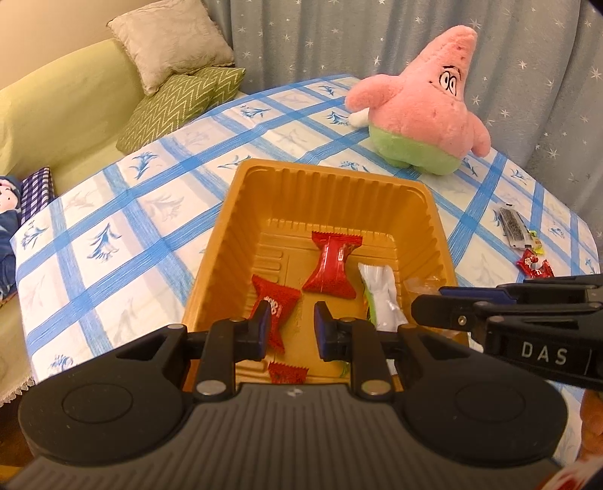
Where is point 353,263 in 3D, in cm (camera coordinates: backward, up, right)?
(-29.4, -2.6, 6.3)

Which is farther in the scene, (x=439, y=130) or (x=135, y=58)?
(x=135, y=58)

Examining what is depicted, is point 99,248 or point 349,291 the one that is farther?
point 99,248

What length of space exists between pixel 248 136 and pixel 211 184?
12.7cm

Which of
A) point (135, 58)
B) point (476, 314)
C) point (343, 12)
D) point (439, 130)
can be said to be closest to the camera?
point (476, 314)

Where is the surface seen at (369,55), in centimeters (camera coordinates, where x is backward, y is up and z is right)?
(-63.3, 50.3, 20.6)

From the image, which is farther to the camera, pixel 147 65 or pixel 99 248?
pixel 147 65

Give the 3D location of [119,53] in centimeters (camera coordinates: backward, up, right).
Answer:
(-77.8, 74.4, -70.3)

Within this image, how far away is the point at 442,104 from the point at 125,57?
1.145 m

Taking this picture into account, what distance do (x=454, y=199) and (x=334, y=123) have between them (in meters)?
0.251

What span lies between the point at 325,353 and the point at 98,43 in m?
1.356

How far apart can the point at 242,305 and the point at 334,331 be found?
0.164 m

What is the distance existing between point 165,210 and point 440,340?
0.332 meters

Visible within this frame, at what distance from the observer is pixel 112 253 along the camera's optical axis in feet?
0.923

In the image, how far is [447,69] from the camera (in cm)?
29.9

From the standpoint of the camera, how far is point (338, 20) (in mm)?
625

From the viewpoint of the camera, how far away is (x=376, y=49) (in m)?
0.606

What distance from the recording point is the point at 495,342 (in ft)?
0.295

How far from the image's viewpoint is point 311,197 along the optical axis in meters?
0.305

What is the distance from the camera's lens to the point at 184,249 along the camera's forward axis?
11.55 inches

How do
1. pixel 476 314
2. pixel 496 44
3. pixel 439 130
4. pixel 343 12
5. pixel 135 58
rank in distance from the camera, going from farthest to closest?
pixel 135 58 → pixel 343 12 → pixel 496 44 → pixel 439 130 → pixel 476 314

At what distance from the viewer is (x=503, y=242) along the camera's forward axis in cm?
32.6

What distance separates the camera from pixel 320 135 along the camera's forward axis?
44.7 centimetres
